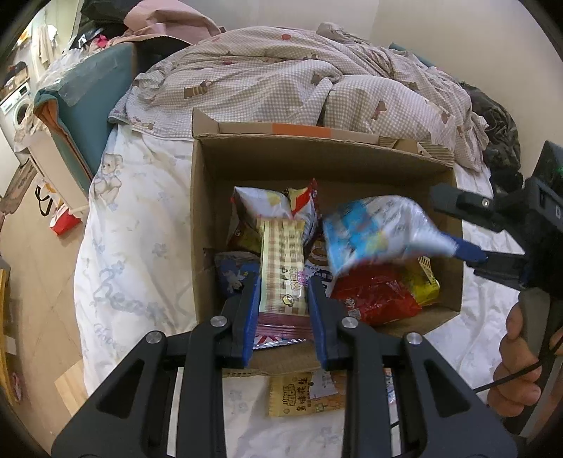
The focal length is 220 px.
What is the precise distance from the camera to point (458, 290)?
7.40 inches

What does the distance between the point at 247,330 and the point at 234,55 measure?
0.599m

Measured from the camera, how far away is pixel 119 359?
16.5 centimetres

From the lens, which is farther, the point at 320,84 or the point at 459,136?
the point at 459,136

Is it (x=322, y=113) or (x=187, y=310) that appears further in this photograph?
(x=322, y=113)

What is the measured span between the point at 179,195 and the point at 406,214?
1.006ft

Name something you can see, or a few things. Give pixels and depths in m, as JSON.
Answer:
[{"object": "white bedsheet", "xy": [134, 247], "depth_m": 0.250}, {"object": "cardboard box", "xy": [317, 159], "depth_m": 0.195}, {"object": "white-and-red bag", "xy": [278, 204], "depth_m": 0.173}, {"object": "cream plaid snack bar", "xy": [282, 261], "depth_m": 0.131}]

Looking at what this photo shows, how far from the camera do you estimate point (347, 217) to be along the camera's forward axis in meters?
0.206

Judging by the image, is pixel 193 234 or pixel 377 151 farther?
pixel 377 151

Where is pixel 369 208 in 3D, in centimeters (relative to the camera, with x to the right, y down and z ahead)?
(8.1, -1.6, 19.0)

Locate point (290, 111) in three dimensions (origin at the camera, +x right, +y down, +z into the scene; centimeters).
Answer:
(1.6, -22.9, 39.3)

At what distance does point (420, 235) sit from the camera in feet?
0.491

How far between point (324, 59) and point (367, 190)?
38.2cm

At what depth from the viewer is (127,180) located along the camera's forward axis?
0.312 m

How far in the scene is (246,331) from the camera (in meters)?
0.073

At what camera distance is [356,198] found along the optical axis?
10.71 inches

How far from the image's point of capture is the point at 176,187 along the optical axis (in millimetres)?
316

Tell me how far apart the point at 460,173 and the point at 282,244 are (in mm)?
629
